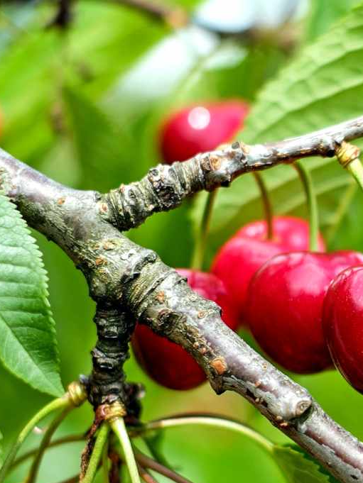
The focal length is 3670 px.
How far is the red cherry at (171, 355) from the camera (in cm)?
65.8
